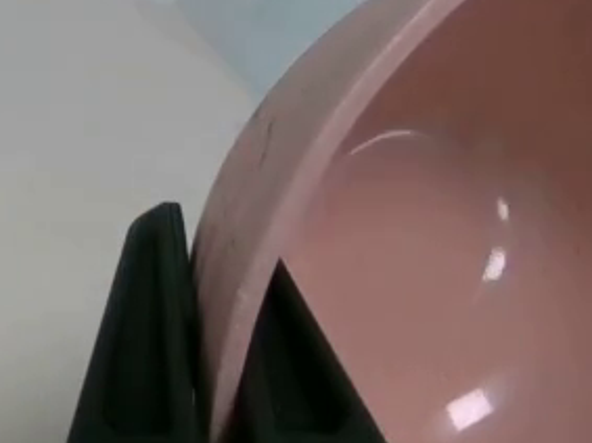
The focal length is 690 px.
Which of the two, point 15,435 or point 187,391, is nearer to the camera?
point 187,391

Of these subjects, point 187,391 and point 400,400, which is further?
point 400,400

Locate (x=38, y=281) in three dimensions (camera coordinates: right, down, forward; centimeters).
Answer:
(-16.5, 3.8, 42.2)

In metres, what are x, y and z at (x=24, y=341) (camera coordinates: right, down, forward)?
(-0.159, 0.070, 0.380)

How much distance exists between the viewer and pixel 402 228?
0.162m

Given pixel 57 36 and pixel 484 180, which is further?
pixel 57 36

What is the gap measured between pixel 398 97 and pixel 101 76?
57.5 cm

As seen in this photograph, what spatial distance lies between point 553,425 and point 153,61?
674 millimetres

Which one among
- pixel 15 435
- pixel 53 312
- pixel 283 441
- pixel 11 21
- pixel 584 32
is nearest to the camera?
pixel 283 441

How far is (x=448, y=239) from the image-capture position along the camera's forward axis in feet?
0.547

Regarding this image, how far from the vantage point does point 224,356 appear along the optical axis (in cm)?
8.3

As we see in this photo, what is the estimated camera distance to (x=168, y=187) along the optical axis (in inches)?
23.53

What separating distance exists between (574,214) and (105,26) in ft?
2.236

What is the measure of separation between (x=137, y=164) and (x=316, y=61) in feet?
1.692

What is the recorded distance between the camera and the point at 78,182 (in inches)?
20.59

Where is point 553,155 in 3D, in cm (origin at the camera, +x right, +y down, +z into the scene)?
(5.4, -1.4, 16.6)

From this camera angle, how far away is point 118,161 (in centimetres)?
58.0

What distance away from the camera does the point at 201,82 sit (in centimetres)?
80.1

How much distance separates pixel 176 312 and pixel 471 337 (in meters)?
0.098

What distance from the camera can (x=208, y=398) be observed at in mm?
84

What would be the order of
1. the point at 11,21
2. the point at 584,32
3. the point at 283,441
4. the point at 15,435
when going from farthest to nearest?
the point at 11,21 > the point at 15,435 > the point at 584,32 > the point at 283,441

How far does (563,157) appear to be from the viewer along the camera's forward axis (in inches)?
6.55

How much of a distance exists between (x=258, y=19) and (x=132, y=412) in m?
1.054
